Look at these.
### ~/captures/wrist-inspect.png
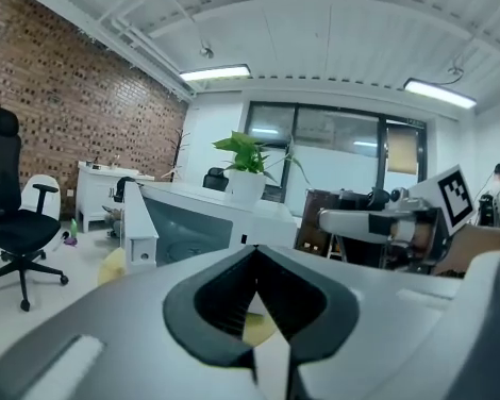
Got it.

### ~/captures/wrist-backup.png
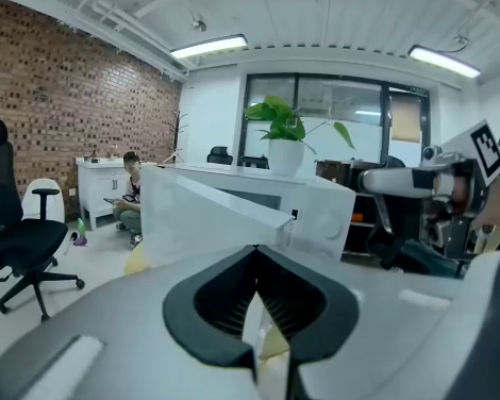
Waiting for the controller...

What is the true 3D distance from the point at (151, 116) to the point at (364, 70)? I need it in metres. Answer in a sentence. The point at (364, 70) lies at a distance from the point at (151, 116) of about 3.89 metres.
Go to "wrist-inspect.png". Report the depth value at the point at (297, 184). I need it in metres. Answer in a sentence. The distance from the camera to the point at (297, 184) is 2.87 metres.
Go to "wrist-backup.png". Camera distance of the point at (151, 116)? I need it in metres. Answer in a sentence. The estimated depth of the point at (151, 116) from the camera is 2.43 metres.
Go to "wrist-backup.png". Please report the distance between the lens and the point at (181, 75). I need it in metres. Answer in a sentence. The picture puts the point at (181, 75) at a depth of 2.55 metres.
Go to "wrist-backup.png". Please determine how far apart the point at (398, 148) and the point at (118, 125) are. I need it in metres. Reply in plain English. Straight-line distance, the point at (398, 148) to the point at (118, 125): 4.74 metres.
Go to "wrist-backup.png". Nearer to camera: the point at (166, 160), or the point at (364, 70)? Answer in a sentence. Of the point at (166, 160) and the point at (364, 70), the one in front from the camera's view is the point at (364, 70).
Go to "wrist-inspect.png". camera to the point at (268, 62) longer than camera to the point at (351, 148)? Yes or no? No
